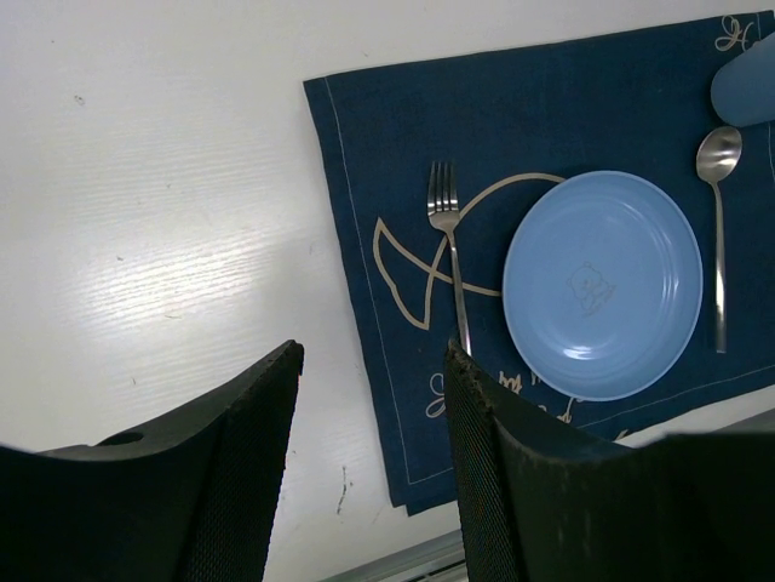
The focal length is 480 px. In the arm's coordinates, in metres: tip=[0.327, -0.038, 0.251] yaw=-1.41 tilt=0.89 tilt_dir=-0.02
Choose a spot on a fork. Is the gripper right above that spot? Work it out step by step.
Fork: pixel (442, 190)
Where the gripper would land: (315, 313)
Error right in the picture ≈ 0.102 m
Error up in the picture ≈ 0.101 m
Picture right, in the arm's axes = (cos(yaw), sin(yaw)) = (cos(-1.41), sin(-1.41)) = (0.160, -0.987)
Picture up, in the arm's axes = (-sin(yaw), cos(yaw)) = (0.987, 0.160)
Move = error right × picture right + error up × picture up = 0.102 × (0.160, -0.987) + 0.101 × (0.987, 0.160) = (0.116, -0.085) m
Goal = tip + move = (0.327, -0.038) + (0.116, -0.085) = (0.443, -0.123) m
Length of the move = √(0.116² + (-0.085)²) = 0.144 m
Lined up (within 0.02 m)? 0.144 ≥ 0.02, so no
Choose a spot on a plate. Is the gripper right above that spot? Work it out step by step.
Plate: pixel (603, 269)
Where the gripper would land: (315, 313)
Error right in the picture ≈ 0.260 m
Error up in the picture ≈ 0.039 m
Picture right, in the arm's axes = (cos(yaw), sin(yaw)) = (cos(-1.41), sin(-1.41)) = (0.160, -0.987)
Picture up, in the arm's axes = (-sin(yaw), cos(yaw)) = (0.987, 0.160)
Move = error right × picture right + error up × picture up = 0.260 × (0.160, -0.987) + 0.039 × (0.987, 0.160) = (0.080, -0.250) m
Goal = tip + move = (0.327, -0.038) + (0.080, -0.250) = (0.407, -0.288) m
Length of the move = √(0.080² + (-0.250)²) = 0.262 m
Lined up (within 0.02 m)? 0.262 ≥ 0.02, so no
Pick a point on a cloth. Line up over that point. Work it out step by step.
Cloth: pixel (528, 118)
Where the gripper would land: (315, 313)
Error right in the picture ≈ 0.180 m
Error up in the picture ≈ 0.167 m
Picture right, in the arm's axes = (cos(yaw), sin(yaw)) = (cos(-1.41), sin(-1.41)) = (0.160, -0.987)
Picture up, in the arm's axes = (-sin(yaw), cos(yaw)) = (0.987, 0.160)
Move = error right × picture right + error up × picture up = 0.180 × (0.160, -0.987) + 0.167 × (0.987, 0.160) = (0.194, -0.151) m
Goal = tip + move = (0.327, -0.038) + (0.194, -0.151) = (0.521, -0.189) m
Length of the move = √(0.194² + (-0.151)²) = 0.246 m
Lined up to begin with (within 0.02 m)? 0.246 ≥ 0.02, so no
